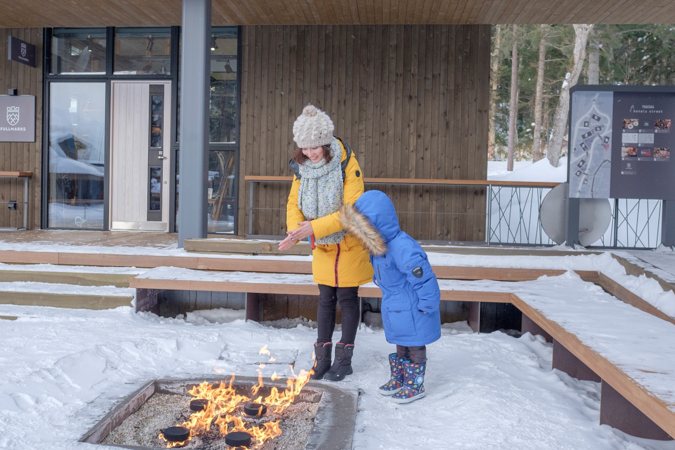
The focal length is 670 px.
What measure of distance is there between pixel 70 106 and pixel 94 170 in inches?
36.0

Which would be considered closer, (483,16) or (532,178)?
(483,16)

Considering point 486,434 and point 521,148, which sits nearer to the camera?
point 486,434

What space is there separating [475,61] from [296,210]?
5.34 metres

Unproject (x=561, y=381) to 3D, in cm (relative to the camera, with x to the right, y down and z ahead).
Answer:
(128, 90, 395)

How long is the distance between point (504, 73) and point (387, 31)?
18.5 m

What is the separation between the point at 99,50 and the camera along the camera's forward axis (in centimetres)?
871

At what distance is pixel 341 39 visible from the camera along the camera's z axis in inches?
332

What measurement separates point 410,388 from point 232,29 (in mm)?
6341

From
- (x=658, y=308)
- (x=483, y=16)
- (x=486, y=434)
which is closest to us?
(x=486, y=434)

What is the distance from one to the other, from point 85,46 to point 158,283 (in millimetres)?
4935

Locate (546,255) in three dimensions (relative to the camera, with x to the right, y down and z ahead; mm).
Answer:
(1883, 275, 6166)

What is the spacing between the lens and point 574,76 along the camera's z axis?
1876cm

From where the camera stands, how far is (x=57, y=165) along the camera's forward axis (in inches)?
347

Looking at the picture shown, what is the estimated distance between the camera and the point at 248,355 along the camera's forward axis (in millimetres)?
4342

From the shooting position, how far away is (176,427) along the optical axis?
9.74 feet

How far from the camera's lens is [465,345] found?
464 centimetres

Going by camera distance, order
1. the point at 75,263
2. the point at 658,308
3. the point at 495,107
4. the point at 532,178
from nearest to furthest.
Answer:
the point at 658,308
the point at 75,263
the point at 532,178
the point at 495,107

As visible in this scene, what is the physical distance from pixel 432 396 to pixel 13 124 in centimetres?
744

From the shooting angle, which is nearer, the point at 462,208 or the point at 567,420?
the point at 567,420

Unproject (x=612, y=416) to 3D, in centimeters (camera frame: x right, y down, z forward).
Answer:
(128, 89, 322)

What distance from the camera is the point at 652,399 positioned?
7.90 ft

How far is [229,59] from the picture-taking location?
8600 mm
